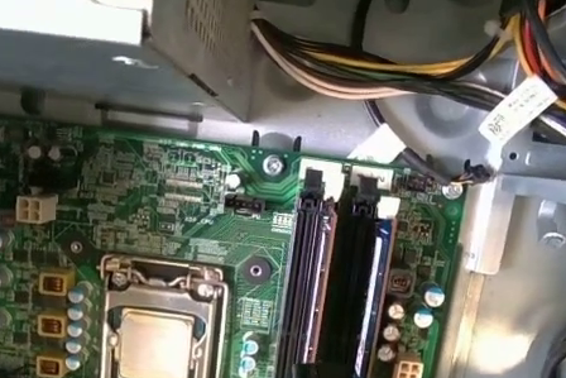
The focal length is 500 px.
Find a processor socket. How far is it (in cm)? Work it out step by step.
Location: (164, 306)
Endpoints: (104, 334), (224, 335)
Apparent size = sqrt((224 - 104)^2 + (335 - 334)^2) = 120 px
Physical size: about 5.0 cm
Distance = focal length * physical size / apparent size = 500 * 5.0 / 120 = 20.8 cm
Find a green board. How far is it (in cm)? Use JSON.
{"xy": [142, 195], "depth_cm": 20.1}
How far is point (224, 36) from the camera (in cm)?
11.5
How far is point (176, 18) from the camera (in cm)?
6.7
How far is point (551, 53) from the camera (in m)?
0.121
